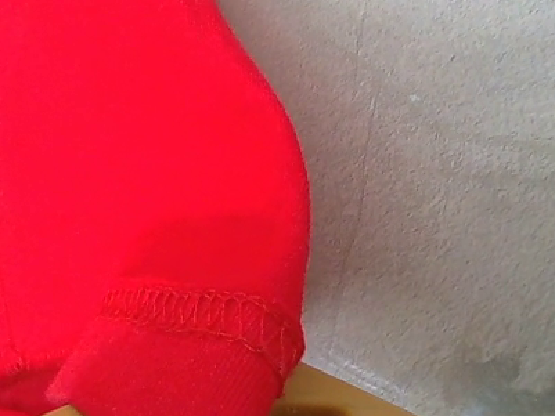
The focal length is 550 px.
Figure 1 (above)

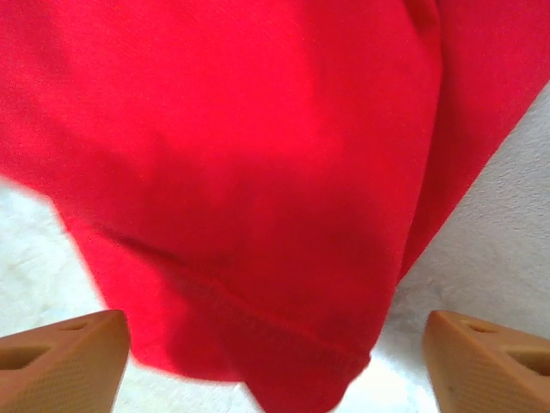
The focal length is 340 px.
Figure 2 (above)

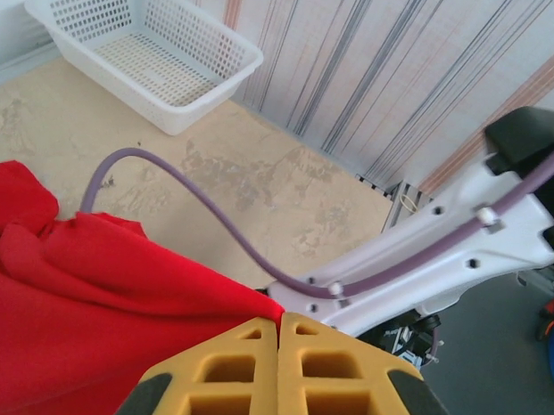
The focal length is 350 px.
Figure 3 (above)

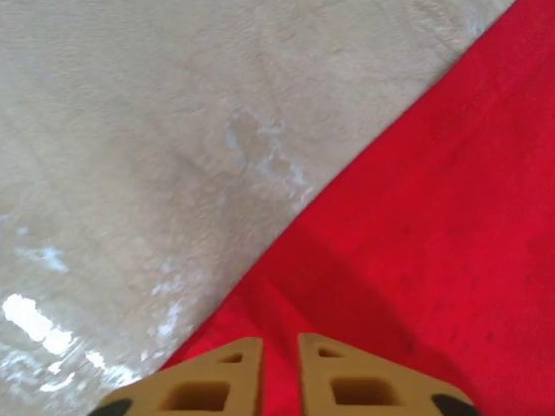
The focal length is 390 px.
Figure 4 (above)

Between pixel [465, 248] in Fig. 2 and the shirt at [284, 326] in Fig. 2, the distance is 2.3 inches.
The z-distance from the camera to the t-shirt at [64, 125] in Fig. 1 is 5.9 inches.
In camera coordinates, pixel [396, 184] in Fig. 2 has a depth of 3.8 inches.
